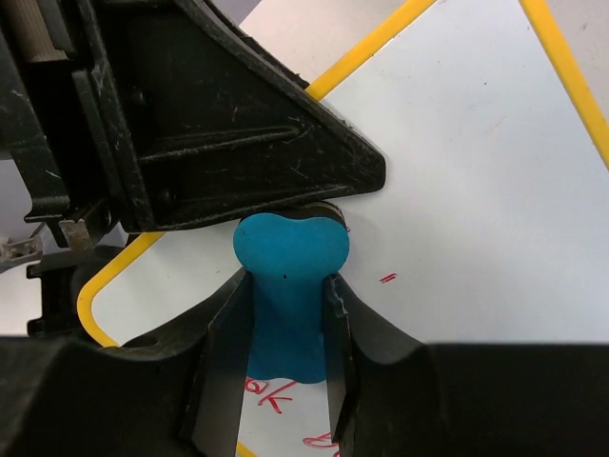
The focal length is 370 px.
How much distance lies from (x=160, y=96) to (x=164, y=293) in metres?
0.086

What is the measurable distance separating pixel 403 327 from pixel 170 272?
103 mm

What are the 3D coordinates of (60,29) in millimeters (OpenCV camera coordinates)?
(-57, -48, 85)

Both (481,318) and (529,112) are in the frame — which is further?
(481,318)

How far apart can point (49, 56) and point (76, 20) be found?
0.011 metres

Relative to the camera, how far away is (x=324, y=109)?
119mm

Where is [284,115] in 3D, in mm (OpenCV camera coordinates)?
(-7, -37, 117)

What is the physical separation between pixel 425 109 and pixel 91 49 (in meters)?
0.100

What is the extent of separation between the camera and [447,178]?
13.6cm

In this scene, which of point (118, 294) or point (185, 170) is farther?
point (118, 294)

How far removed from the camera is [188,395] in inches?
2.33

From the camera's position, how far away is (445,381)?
0.032 metres

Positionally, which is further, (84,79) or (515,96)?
(515,96)

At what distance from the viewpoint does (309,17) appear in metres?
0.434

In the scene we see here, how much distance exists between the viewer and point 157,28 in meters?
0.100

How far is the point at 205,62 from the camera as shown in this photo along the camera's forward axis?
0.106 m

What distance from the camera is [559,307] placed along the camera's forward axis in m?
0.154
